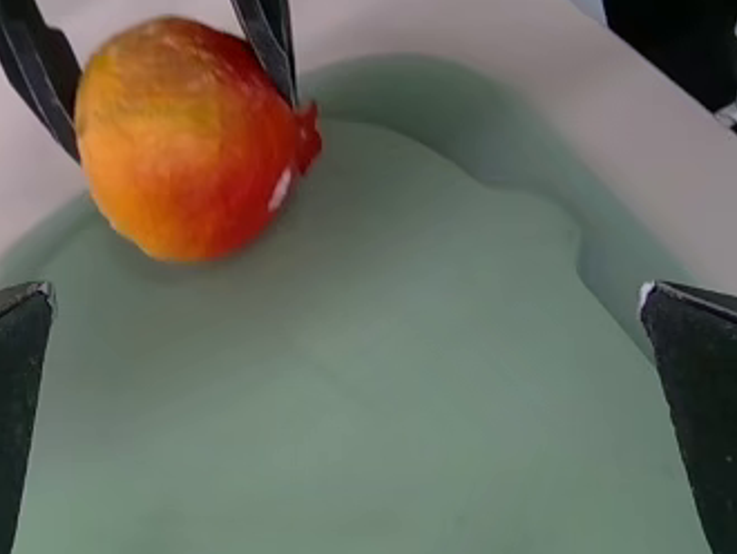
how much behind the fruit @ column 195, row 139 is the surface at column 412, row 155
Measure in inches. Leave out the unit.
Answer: 1.5
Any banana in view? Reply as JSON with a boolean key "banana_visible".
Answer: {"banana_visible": false}
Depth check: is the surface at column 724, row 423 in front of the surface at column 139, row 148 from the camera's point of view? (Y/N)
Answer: Y
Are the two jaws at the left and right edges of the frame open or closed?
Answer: They're open, with a wide gap between them.
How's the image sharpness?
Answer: Soft, a bit blurry
